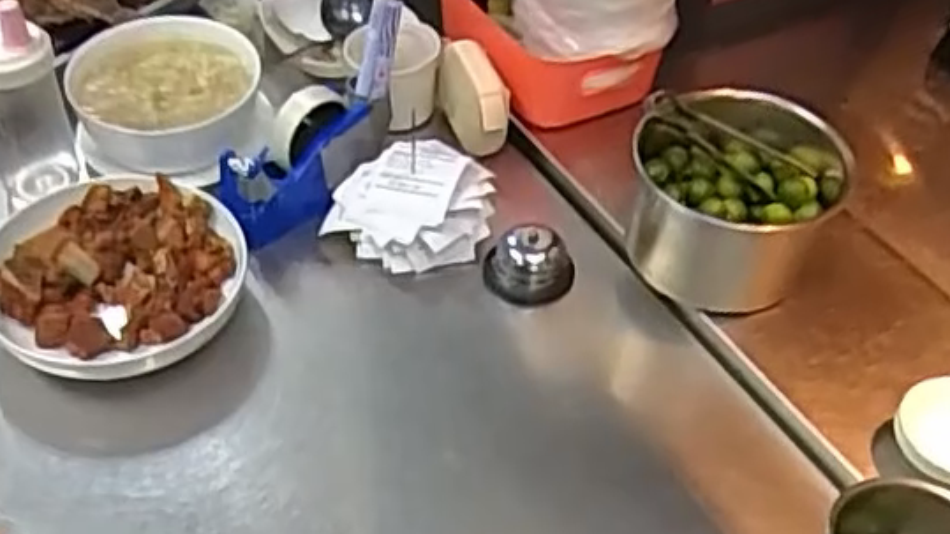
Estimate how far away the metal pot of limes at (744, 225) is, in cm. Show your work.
Opposite edges: (633, 166), (856, 166)
True span ≈ 19.3 cm
Apparent span = 856 - 633 = 223 px
Focal length ≈ 1050 px
Depth = focal length * true span / apparent span = 1050 * 19.3 / 223 = 90.9 cm
